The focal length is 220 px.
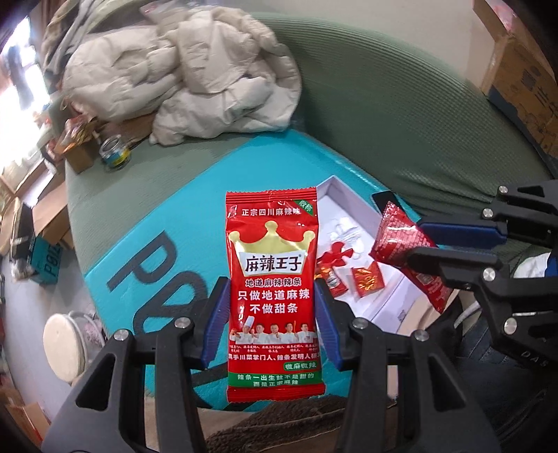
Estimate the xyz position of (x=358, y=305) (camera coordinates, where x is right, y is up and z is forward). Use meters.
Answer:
(0.143, -0.132, 0.327)

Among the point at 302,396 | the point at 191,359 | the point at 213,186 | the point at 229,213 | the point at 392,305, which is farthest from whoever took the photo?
the point at 213,186

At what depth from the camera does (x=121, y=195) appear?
44.4 cm

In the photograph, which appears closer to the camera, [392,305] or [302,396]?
[302,396]

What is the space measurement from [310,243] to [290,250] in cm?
1.2

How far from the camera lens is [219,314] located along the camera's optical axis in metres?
0.09

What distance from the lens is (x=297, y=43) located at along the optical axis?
0.38m

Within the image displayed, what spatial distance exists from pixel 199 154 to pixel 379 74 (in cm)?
46.0

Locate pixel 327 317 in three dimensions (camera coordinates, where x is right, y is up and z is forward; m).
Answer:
(0.023, -0.039, 0.085)

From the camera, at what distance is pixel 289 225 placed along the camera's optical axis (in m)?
0.12

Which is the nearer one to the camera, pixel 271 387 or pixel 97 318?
pixel 271 387

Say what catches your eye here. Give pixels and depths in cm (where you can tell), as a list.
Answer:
- gold crown (271, 241): 12.3 cm
- small glass jar (113, 152)
- white tray (352, 209): 40.4 cm
- green sofa (401, 122): 34.9 cm
- cream padded coat (181, 80): 45.6 cm

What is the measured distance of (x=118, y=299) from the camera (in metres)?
0.32

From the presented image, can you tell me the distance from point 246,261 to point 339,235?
307 mm

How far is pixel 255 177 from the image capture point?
46.3 centimetres

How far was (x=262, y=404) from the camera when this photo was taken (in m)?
0.24

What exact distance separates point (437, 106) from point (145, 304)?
25.22 inches

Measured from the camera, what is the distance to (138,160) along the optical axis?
0.51m
